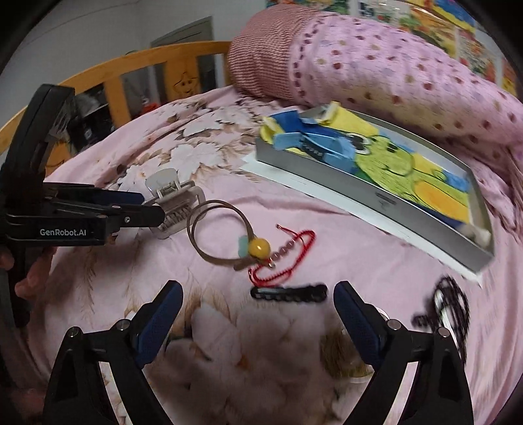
Q: Planning a pinch grasp: is the yellow bead narrower than the 4.4 centimeters finger gap?
Options: No | Yes
A: Yes
Q: Out of the yellow bead and the pink sheet @ [265, 374], which is closer in?
Options: the yellow bead | the pink sheet
A: the pink sheet
Q: Camera distance of the shallow grey tray?
Options: 9 centimeters | 40 centimeters | 19 centimeters
A: 19 centimeters
